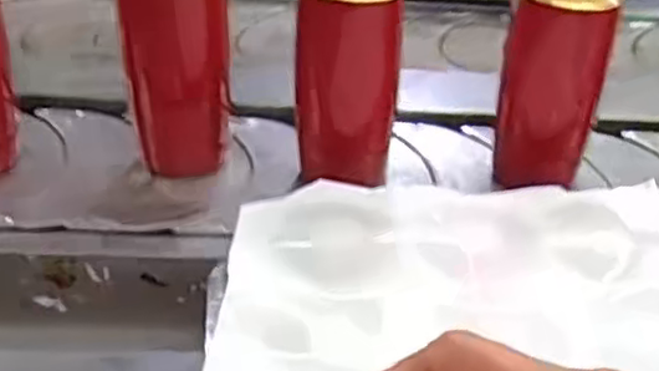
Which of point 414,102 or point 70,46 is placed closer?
point 414,102

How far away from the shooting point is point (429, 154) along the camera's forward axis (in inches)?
28.62

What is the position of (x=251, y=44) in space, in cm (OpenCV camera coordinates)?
(-8.5, -15.7, 92.3)

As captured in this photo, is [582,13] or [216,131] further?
[216,131]

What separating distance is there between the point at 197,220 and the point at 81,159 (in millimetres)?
140

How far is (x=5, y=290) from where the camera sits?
0.600 metres

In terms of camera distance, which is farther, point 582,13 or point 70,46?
point 70,46

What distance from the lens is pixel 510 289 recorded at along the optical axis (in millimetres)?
534

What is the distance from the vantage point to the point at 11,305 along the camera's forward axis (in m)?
0.605

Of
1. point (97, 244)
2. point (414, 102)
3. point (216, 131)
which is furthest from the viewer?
point (414, 102)

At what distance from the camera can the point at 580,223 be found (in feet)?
1.889

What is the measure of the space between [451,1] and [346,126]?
1.478ft

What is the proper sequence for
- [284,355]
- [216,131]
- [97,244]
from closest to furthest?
[284,355] → [97,244] → [216,131]

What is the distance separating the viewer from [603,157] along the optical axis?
29.64 inches

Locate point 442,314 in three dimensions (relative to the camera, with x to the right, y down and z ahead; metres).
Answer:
(0.070, 0.080, 0.513)

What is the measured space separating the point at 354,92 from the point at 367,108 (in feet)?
0.056

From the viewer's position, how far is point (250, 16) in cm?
101.0

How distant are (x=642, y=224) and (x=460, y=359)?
1.337ft

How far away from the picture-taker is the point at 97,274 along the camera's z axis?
590mm

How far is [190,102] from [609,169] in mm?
379

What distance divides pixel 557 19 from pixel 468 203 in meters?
0.154

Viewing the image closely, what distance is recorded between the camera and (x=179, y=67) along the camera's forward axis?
0.642 m

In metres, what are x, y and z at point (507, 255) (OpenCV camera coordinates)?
(0.122, 0.048, 0.557)
